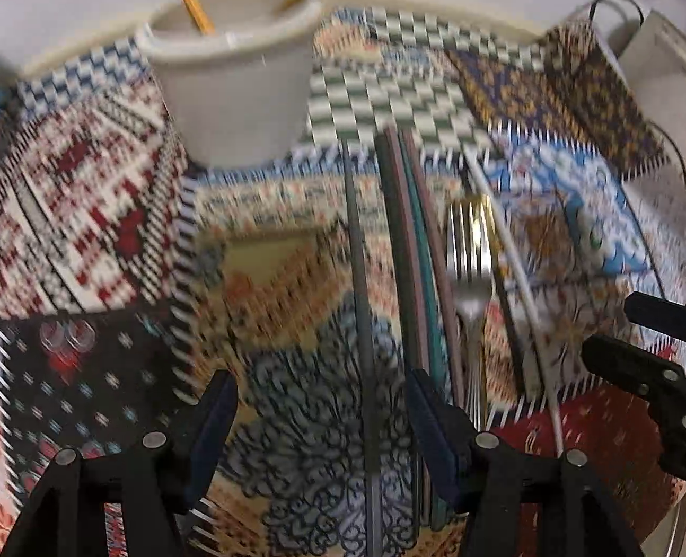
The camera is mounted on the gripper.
estimated depth of the shiny metal fork located at column 469, row 271 = 16.8 cm.
estimated depth of the spot at pixel column 446, row 27 = 26.4 cm.
estimated depth of the dark chopstick located at column 363, row 355 = 15.1 cm.
estimated depth of the white cup located at column 236, row 90 = 12.2 cm.
estimated depth of the spot at pixel column 387, row 464 = 13.4 cm.
estimated depth of the spot at pixel column 573, row 208 = 20.6 cm.
the spot at pixel column 483, row 106 depth (from camera) = 23.4 cm.
